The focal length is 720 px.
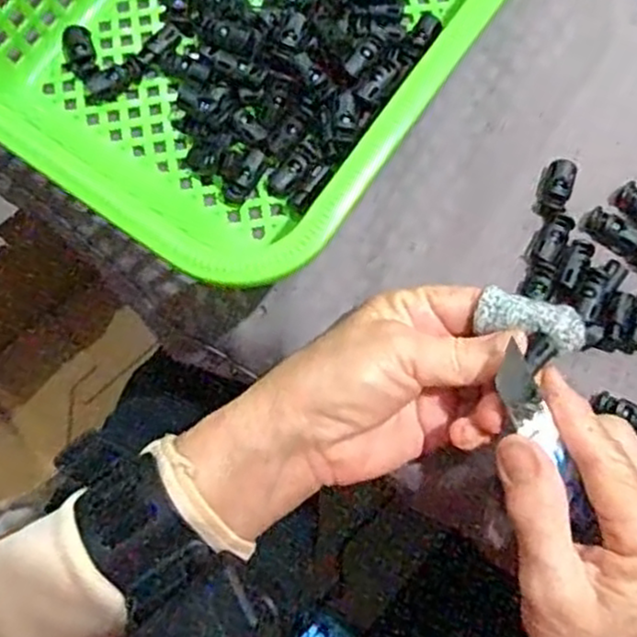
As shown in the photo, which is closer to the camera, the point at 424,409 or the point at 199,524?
the point at 199,524

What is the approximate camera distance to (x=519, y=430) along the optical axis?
0.923ft

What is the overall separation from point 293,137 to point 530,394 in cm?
16.8

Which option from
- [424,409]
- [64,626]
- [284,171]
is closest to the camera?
[64,626]

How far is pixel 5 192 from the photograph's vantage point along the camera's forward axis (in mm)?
389

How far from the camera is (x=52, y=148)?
0.971 ft

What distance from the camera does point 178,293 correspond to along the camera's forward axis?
1.158 feet

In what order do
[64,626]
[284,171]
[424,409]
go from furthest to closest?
[284,171], [424,409], [64,626]

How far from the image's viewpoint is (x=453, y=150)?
0.362 m

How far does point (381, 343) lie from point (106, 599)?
0.470ft

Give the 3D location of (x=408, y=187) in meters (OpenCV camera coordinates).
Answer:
(0.046, -0.067, 0.356)

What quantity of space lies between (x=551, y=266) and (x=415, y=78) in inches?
4.62

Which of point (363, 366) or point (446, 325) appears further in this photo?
point (446, 325)

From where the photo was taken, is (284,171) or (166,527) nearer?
(166,527)

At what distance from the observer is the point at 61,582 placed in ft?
0.918

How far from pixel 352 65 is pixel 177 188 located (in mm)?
107

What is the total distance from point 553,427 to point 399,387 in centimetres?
6.2

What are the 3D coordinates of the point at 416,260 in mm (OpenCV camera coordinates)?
(49, -29, 350)

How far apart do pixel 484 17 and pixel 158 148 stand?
17.2cm

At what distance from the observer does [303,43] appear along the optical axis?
353 millimetres

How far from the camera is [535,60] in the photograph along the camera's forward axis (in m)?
0.372

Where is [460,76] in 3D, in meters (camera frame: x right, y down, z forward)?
(0.075, -0.128, 0.367)

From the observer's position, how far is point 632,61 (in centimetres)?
37.2
